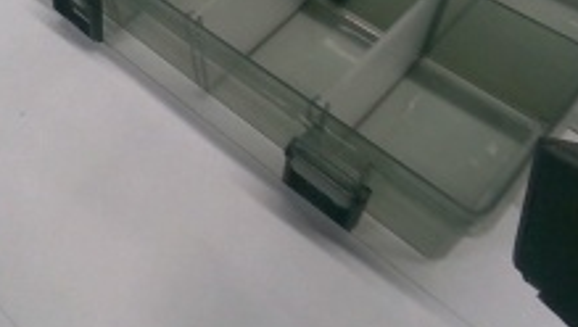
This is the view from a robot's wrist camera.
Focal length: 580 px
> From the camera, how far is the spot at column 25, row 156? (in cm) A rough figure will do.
19
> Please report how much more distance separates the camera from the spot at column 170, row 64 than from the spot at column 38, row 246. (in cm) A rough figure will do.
3
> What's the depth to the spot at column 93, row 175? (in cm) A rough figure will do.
19
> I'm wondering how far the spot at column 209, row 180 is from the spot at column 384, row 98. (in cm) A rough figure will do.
7
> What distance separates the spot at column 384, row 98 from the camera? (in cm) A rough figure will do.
21
